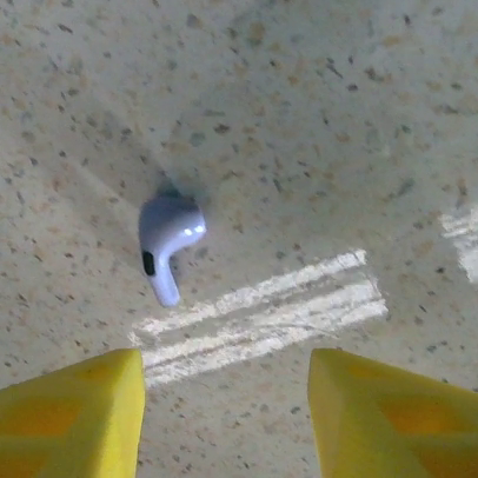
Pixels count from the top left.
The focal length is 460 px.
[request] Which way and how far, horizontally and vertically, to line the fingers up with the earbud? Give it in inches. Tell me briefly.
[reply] Just 0.5 inches to the left and 0.8 inches up.
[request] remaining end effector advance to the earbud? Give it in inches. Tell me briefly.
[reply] 1.1 inches forward.
